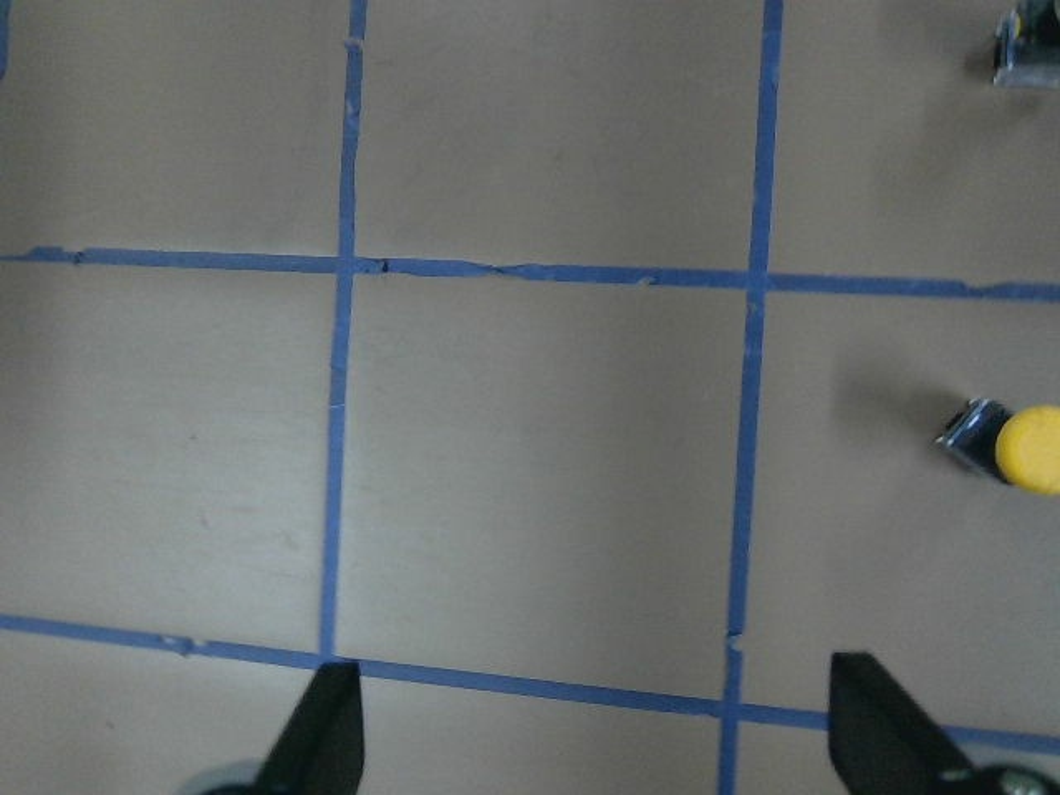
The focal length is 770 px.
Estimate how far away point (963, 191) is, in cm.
40.6
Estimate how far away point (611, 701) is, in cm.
44.0
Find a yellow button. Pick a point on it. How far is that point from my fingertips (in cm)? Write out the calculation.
Where the fingertips would meet: at (591, 680), depth: about 16.0 cm
Yellow button: at (1029, 439), depth: about 33.0 cm
Forward = object depth - fingertip depth = 33.0 - 16.0 = 17.0 cm
Right of the fingertips: about 20.1 cm
Down from the fingertips: about -4.0 cm
Straight-line distance = sqrt(forward^2 + right^2 + down^2) = sqrt(17.0^2 + 20.1^2 + (-4.0)^2) = 26.6 cm
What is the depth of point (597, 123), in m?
0.44
